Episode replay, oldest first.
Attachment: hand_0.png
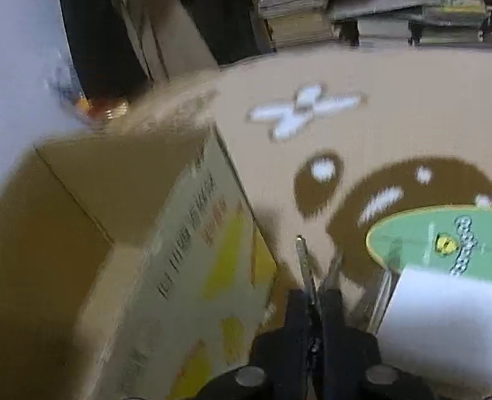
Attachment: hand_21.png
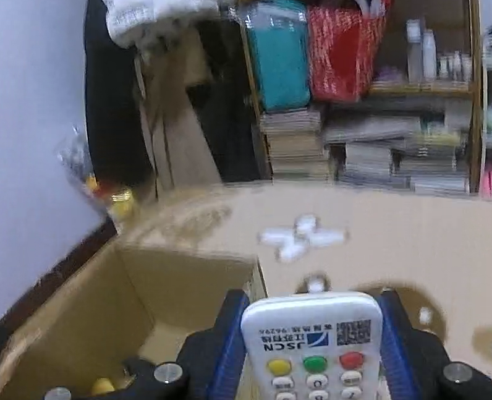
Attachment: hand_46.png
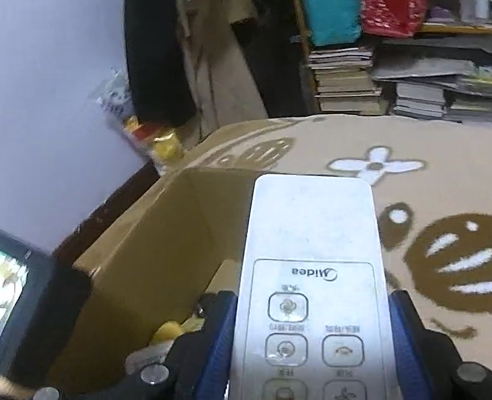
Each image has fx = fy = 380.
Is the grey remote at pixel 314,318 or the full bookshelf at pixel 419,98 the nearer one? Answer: Going with the grey remote.
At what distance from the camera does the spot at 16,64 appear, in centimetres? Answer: That's 93.8 cm.
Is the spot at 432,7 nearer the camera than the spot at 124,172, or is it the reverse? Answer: The spot at 432,7 is the nearer one.
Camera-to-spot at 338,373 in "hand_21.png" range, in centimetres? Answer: Roughly 11.4 cm.
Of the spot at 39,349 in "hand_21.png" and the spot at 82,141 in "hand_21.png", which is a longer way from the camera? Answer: The spot at 82,141 in "hand_21.png", I'd say.
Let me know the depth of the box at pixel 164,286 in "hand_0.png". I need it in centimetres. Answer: Maybe 13.2 cm.
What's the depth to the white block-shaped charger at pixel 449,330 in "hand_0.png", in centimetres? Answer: 14.2 cm from the camera.
